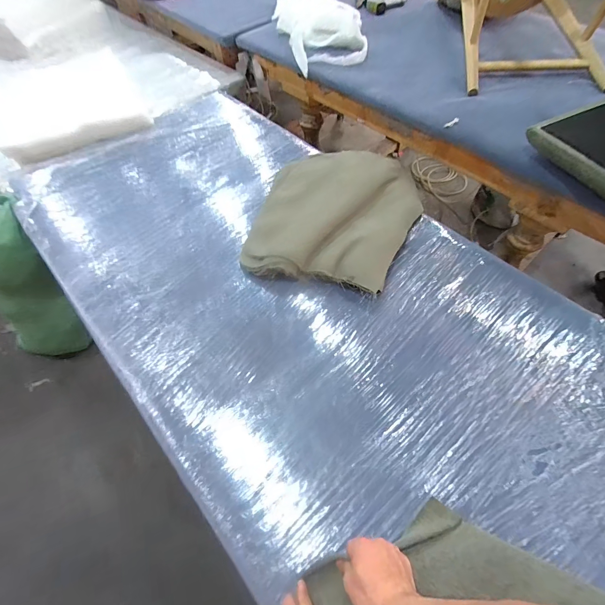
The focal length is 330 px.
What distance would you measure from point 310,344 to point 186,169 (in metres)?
0.76

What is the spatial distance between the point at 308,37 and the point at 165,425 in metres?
1.44

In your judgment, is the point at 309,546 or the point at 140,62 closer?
the point at 309,546

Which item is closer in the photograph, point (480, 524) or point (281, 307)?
point (480, 524)

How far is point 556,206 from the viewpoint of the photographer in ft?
2.92

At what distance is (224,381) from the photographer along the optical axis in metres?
0.72

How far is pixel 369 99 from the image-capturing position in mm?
1124

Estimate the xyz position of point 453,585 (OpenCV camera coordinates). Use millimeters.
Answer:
(205, 383, 448)

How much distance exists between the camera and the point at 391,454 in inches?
24.53

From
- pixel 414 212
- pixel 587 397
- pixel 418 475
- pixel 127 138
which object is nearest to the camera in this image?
pixel 418 475

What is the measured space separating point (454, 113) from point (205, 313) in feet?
2.98

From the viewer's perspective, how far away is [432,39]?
4.206 ft

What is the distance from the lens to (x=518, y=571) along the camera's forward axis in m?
0.41

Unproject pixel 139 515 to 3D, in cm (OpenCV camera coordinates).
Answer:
(-55.9, 72.9, 113.3)

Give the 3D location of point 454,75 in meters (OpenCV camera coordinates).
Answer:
(0.514, -0.769, 1.122)

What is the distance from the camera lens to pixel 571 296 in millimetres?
1603

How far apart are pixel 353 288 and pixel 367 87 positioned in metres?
0.78

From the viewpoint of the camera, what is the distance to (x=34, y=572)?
3.507 ft

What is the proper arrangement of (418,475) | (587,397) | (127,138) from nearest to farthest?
1. (418,475)
2. (587,397)
3. (127,138)

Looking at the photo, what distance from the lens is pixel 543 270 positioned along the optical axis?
1.63 metres

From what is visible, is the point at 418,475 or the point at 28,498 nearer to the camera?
the point at 418,475

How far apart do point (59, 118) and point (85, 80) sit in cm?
21.6

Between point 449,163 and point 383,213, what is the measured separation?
356 mm
